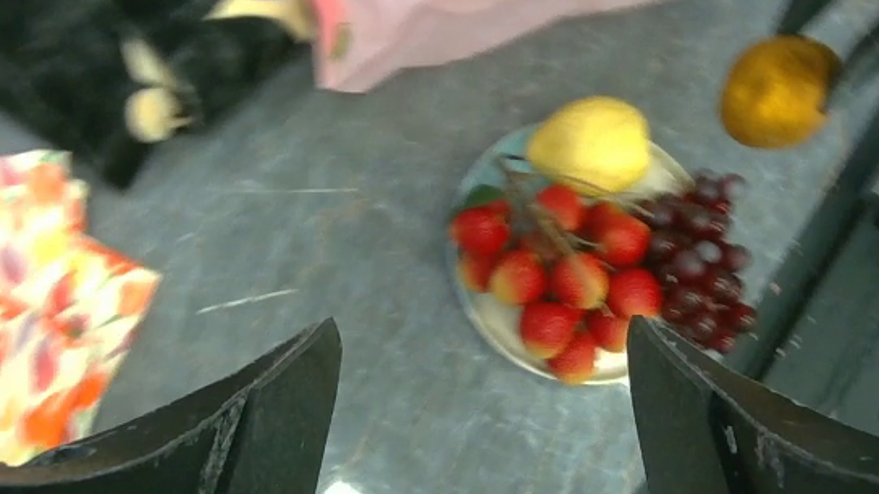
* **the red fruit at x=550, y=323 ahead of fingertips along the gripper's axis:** 5.8 inches.
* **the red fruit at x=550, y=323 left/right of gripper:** Right.
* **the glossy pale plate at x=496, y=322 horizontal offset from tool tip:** Right by 0.3 inches.
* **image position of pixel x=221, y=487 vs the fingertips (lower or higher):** Lower.
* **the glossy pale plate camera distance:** 18.5 inches.
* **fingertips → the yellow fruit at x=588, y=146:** 12.2 inches.
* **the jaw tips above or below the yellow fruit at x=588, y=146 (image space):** Below.
